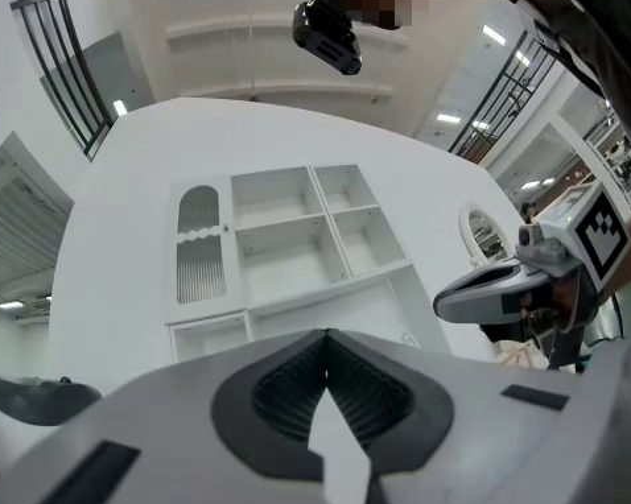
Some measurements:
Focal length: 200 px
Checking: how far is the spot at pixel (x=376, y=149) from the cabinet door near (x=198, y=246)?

Around 1.51 m, point to point.

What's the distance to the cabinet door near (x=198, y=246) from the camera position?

0.71 m from the camera.

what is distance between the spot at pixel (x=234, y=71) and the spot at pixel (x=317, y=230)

Approximately 4.26 m.

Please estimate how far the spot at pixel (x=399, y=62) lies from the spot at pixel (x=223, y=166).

Looks like 4.98 m.

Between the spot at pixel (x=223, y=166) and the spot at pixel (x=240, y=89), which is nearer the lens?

The spot at pixel (x=223, y=166) is closer.

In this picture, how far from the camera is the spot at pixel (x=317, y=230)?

Approximately 0.97 m.

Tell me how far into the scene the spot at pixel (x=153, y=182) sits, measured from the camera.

1.08 m, roughly.

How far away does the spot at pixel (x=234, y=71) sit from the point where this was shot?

That's 2.89 m.

